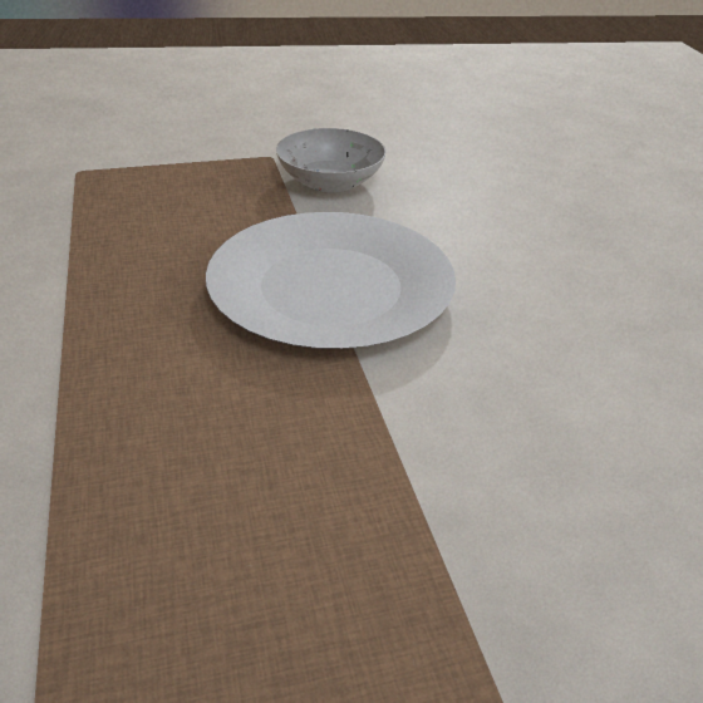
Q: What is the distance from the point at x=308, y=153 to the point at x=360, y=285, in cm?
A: 24 centimetres
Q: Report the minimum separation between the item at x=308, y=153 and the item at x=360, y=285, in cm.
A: 5 centimetres
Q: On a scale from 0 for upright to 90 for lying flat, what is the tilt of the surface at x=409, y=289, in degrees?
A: 68°
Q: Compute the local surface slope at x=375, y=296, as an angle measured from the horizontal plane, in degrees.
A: 0°
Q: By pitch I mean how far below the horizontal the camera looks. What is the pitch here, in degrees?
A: 39°
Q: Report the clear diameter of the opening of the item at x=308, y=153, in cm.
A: 11 centimetres
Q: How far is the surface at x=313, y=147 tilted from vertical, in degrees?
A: 39°
